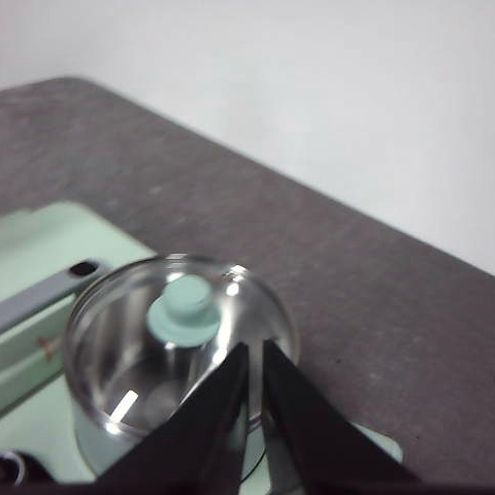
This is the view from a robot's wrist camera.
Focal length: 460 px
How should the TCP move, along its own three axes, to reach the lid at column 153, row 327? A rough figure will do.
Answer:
7 cm left, then 9 cm down, then 16 cm forward
